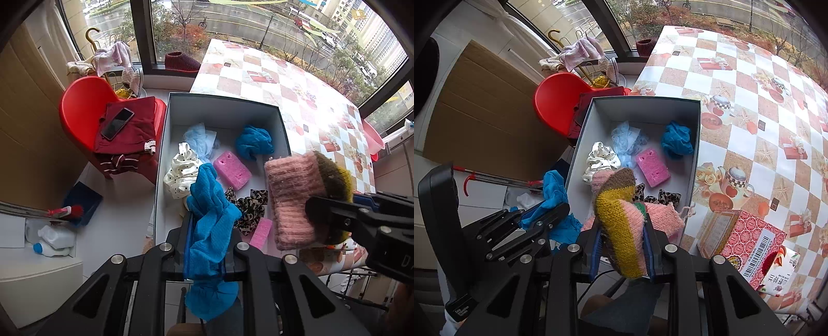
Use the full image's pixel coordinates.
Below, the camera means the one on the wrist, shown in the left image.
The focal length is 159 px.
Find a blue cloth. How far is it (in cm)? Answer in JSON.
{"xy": [210, 222], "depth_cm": 9.2}
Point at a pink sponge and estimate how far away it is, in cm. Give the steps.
Pixel: (231, 170)
Opposite edges: (219, 156), (245, 184)
Apparent size = √((245 - 219)² + (184 - 156)²) = 38 px
Actual size ≈ 7.0 cm
Depth = focal length · actual size / apparent size = 159 · 7.0 / 38 = 29.3 cm
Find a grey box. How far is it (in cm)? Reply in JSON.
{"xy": [222, 108], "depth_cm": 27.6}
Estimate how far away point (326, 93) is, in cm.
44.4
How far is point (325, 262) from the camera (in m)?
0.266
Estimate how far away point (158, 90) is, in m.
1.031
